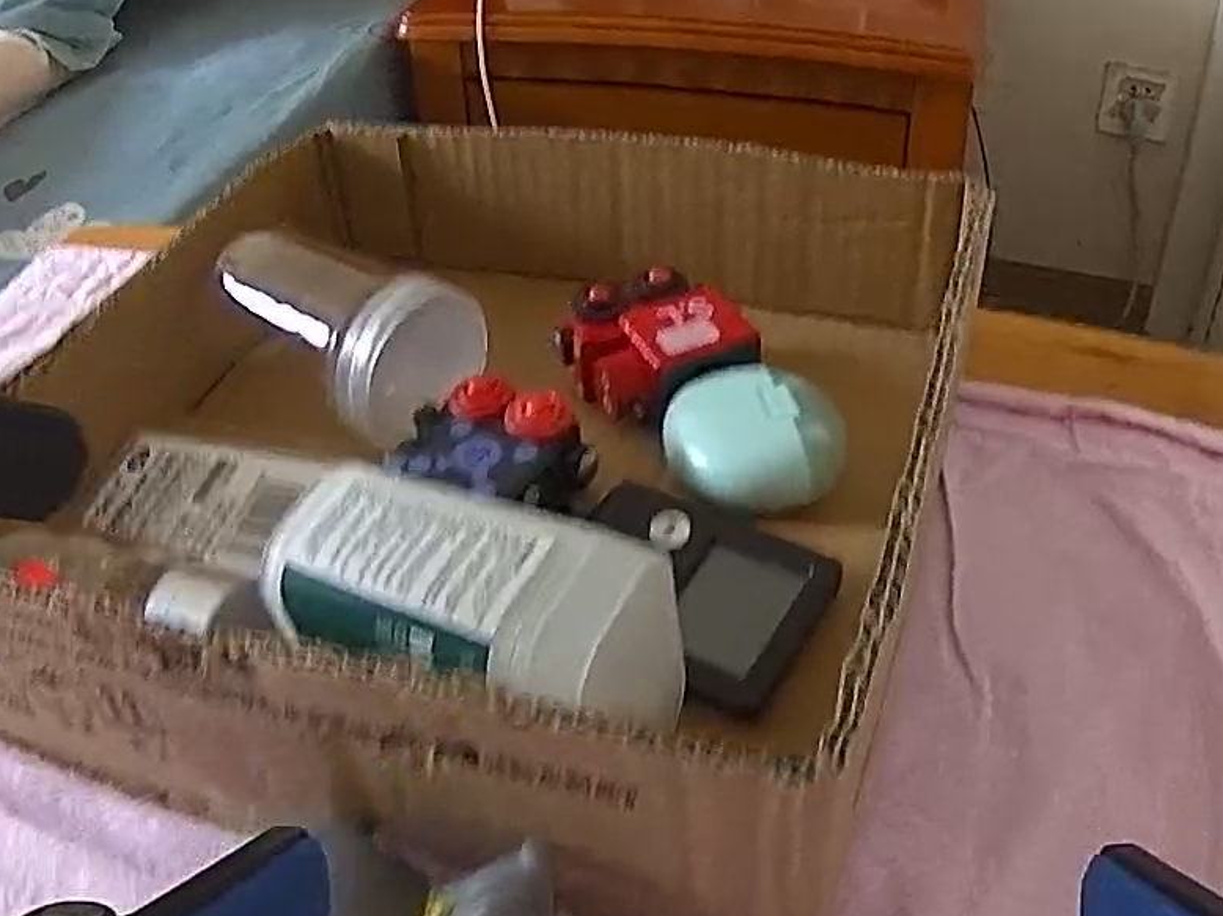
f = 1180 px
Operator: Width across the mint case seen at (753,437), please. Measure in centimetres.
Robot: roughly 5.4 cm
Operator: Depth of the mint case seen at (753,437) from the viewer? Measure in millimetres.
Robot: It's 323 mm away.
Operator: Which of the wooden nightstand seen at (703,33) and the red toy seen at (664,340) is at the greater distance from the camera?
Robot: The wooden nightstand is further.
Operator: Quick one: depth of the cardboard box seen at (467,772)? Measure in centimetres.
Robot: It's about 22.2 cm away.
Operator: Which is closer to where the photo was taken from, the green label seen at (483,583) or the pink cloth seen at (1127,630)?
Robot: the green label
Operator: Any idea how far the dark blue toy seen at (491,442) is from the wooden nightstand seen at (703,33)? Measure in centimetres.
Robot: Roughly 67.2 cm in a straight line.
